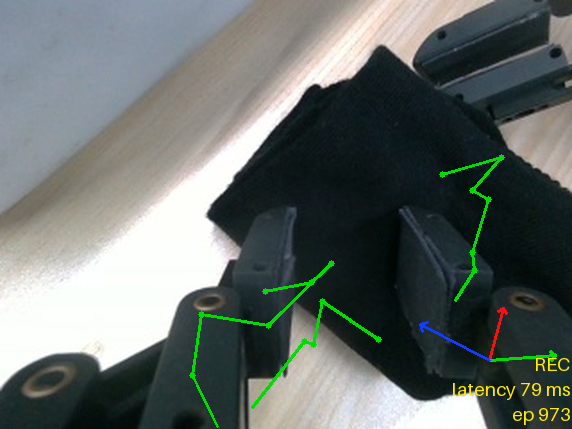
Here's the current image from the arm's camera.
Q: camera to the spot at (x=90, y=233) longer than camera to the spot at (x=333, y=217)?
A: Yes.
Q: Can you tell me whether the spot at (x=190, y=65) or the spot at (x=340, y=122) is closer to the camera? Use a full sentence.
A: Of the spot at (x=190, y=65) and the spot at (x=340, y=122), nearest the camera position is the spot at (x=340, y=122).
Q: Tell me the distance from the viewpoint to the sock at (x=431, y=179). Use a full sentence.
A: The sock at (x=431, y=179) has a depth from the camera of 9.5 cm.
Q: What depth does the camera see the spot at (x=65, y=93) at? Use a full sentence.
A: The range from the camera to the spot at (x=65, y=93) is 9.3 cm.
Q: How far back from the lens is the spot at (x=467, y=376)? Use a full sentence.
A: The spot at (x=467, y=376) sits 7.2 cm from the camera.
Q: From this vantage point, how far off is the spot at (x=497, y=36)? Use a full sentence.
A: The distance between the lens and the spot at (x=497, y=36) is 11.5 cm.
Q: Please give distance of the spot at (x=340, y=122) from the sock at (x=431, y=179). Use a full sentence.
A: The actual distance between the spot at (x=340, y=122) and the sock at (x=431, y=179) is close to 2.7 cm.
